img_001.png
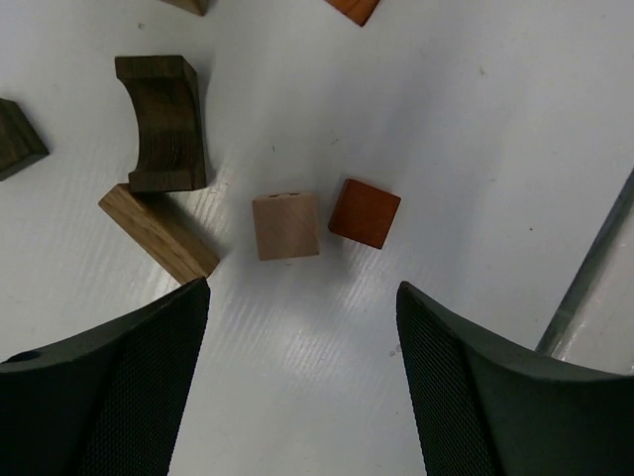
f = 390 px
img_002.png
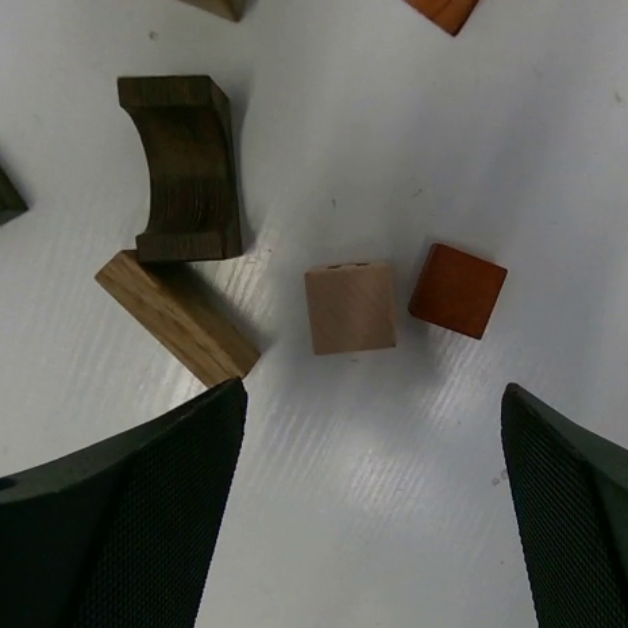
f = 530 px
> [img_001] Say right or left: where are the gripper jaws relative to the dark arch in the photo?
right
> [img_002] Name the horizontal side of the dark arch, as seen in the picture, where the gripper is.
right
